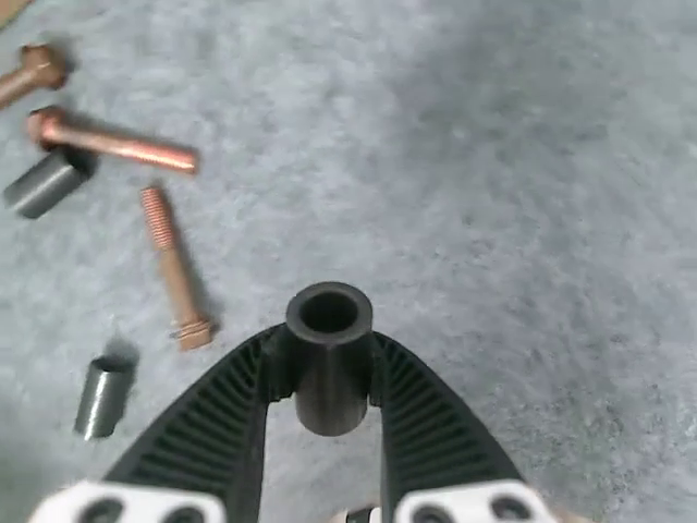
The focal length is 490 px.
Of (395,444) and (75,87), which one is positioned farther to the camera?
(75,87)

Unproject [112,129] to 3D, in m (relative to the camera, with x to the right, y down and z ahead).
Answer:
(-0.111, -0.060, 0.223)

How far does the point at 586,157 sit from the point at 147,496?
199 mm

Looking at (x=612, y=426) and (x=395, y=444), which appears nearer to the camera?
(x=395, y=444)

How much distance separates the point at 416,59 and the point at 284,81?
57mm

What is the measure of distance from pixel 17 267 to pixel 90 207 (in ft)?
0.16

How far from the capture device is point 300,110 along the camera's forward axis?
21.4 centimetres

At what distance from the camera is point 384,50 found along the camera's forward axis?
0.21 meters

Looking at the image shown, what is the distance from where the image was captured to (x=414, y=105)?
0.21 m

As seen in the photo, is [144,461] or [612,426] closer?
[144,461]

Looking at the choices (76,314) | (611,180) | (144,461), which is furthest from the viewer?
(76,314)

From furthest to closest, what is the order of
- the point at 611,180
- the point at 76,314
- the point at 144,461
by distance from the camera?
the point at 76,314 → the point at 611,180 → the point at 144,461

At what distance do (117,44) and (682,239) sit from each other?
0.26 m

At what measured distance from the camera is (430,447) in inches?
3.53

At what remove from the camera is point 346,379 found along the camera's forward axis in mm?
113

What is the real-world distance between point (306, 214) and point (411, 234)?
0.05 meters

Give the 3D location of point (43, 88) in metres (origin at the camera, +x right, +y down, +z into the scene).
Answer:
(-0.144, -0.079, 0.224)

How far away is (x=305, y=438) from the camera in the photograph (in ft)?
0.77

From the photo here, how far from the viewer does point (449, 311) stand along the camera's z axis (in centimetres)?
21.9

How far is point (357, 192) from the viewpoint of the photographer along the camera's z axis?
0.710 feet

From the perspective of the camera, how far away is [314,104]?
0.699 ft

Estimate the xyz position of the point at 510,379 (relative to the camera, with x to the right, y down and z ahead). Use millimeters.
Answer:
(67, 52, 220)

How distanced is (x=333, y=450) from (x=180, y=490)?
0.17m
